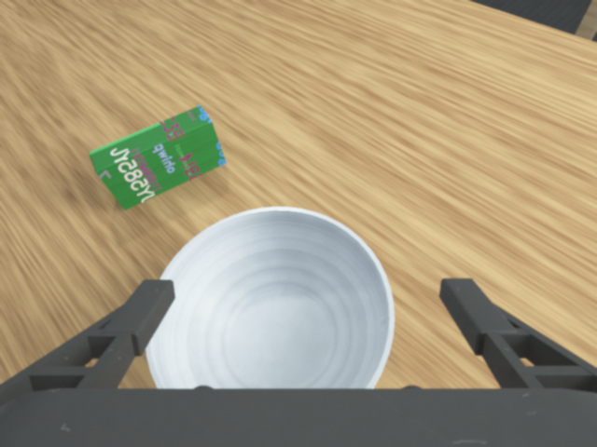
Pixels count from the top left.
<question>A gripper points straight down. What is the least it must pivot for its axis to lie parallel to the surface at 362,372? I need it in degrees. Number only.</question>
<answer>35</answer>
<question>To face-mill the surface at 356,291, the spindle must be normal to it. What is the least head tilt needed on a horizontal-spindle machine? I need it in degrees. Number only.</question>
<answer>40</answer>
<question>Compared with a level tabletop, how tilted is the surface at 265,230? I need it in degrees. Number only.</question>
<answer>73</answer>
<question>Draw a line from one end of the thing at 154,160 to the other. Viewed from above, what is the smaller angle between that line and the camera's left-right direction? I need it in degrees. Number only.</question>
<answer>30</answer>
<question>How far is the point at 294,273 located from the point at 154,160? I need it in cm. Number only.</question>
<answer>11.1</answer>
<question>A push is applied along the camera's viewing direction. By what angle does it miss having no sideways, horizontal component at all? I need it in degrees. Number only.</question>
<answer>35</answer>
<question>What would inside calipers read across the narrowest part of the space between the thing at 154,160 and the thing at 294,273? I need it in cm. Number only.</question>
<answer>7.5</answer>
